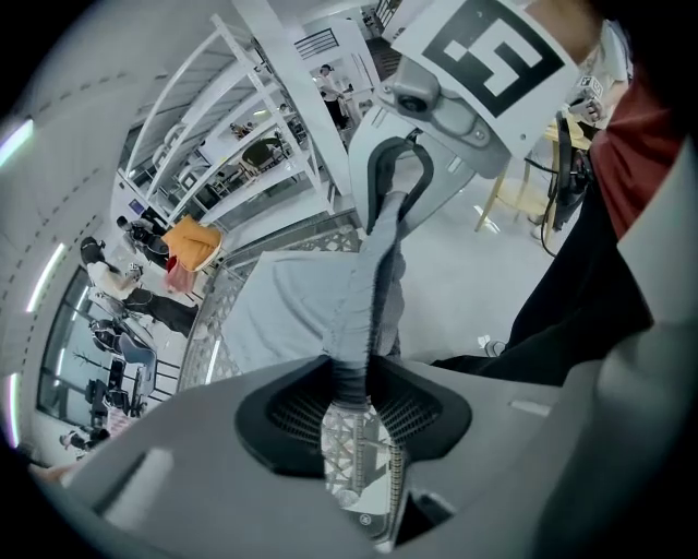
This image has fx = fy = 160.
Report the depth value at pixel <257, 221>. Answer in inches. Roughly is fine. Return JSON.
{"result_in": 81}
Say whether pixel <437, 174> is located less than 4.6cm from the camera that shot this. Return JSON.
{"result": false}
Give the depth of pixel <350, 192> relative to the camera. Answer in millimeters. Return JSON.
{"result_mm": 1863}
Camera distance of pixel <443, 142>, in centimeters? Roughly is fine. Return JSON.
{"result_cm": 8}
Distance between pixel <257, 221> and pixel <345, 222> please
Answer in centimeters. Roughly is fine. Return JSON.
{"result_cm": 214}
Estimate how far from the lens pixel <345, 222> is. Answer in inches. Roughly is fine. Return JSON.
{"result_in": 16}
